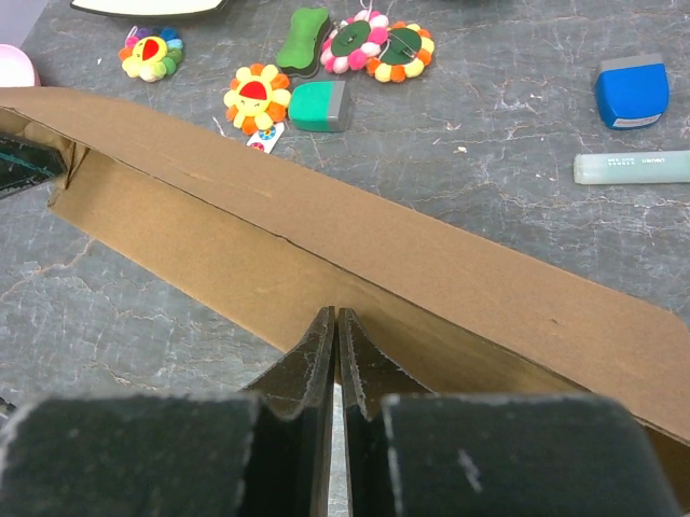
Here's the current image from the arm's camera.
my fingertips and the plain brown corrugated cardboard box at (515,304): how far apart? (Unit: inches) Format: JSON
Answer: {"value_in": 2.3}
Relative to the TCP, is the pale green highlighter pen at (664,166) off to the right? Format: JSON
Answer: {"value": true}
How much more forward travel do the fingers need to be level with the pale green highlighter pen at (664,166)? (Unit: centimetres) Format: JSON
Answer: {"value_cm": 16.1}
